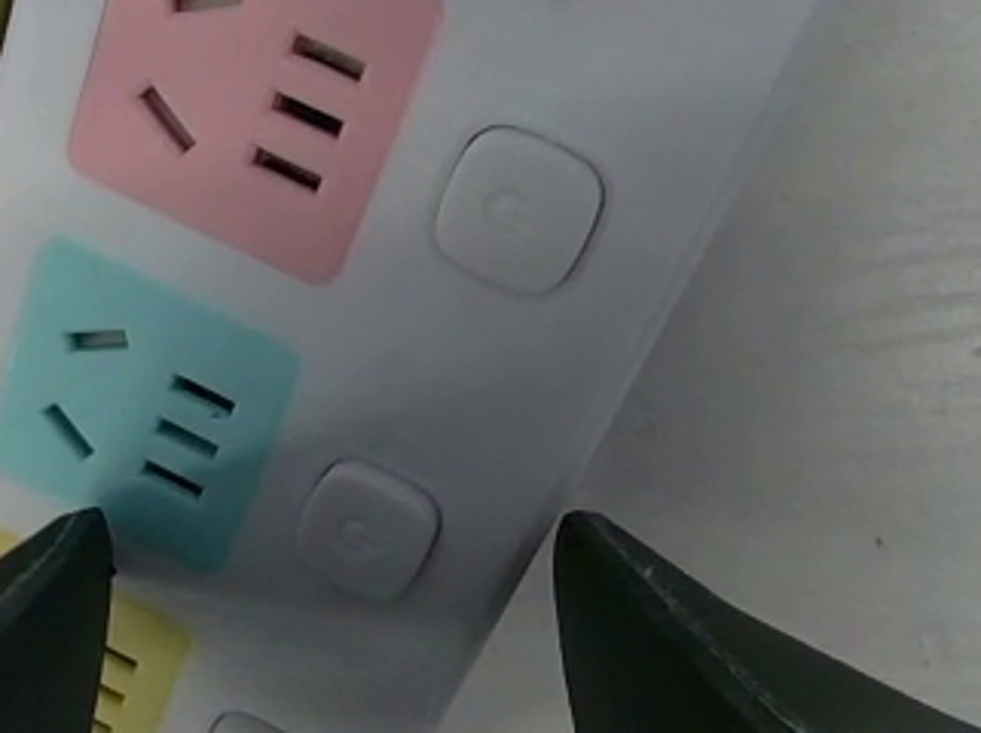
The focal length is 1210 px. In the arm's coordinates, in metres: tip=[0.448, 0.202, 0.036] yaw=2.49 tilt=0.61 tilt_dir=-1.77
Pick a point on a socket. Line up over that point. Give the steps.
Socket: pixel (261, 50)
Where the gripper would land: (331, 542)
Offset right in the image ≈ -0.005 m
Offset up in the image ≈ 0.059 m
Image right, in the arm's axes = (cos(yaw), sin(yaw)) = (cos(2.49), sin(2.49)) = (-0.795, 0.606)
Image up, in the arm's axes = (-sin(yaw), cos(yaw)) = (-0.606, -0.795)
Move = offset right · image right + offset up · image up = -0.005 · (-0.795, 0.606) + 0.059 · (-0.606, -0.795) = (-0.032, -0.050) m
New position = tip + move = (0.448, 0.202) + (-0.032, -0.050) = (0.416, 0.152) m
Distance to move = √((-0.032)² + (-0.050)²) = 0.059 m
Lined up to begin with (within 0.02 m)? 0.059 ≥ 0.02, so no
